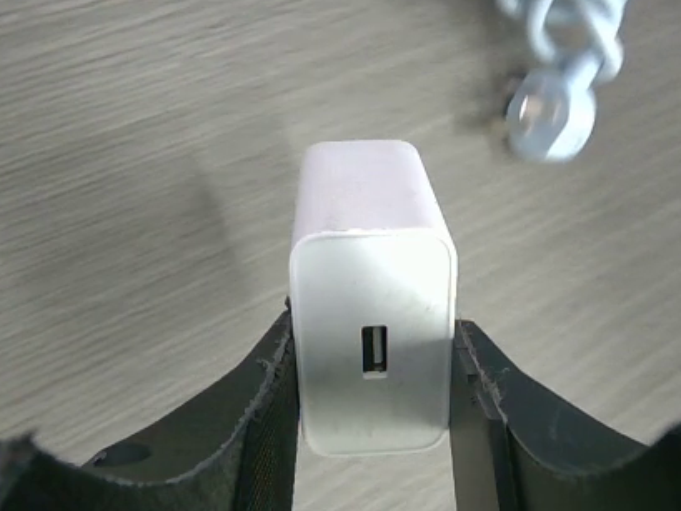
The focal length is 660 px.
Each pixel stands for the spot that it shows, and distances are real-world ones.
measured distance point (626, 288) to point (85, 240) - 0.247 m
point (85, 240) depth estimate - 0.226 m
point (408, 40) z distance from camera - 0.265 m
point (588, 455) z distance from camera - 0.073 m
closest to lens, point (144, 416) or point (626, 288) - point (144, 416)
